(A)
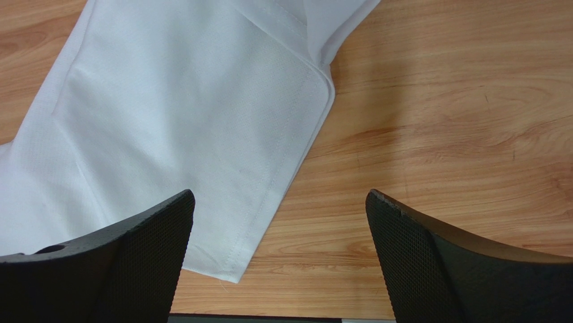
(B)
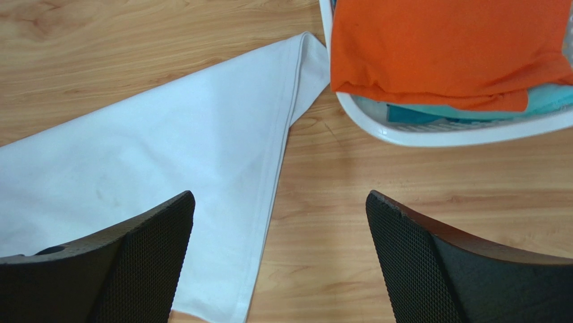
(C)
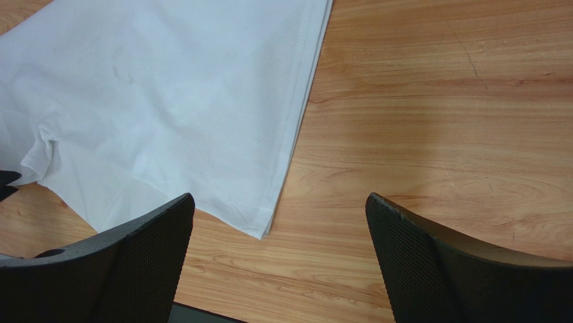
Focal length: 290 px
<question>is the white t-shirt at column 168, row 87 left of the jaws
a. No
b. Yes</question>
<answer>b</answer>
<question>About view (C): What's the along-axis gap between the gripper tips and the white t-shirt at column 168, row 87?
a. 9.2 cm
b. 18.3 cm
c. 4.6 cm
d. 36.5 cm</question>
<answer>b</answer>
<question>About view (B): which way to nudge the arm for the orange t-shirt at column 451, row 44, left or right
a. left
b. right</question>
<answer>b</answer>
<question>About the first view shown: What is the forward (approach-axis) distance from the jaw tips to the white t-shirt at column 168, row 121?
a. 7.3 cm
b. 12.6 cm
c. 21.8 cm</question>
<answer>a</answer>
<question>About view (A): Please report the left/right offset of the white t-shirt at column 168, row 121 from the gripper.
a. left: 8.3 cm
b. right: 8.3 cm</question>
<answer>a</answer>
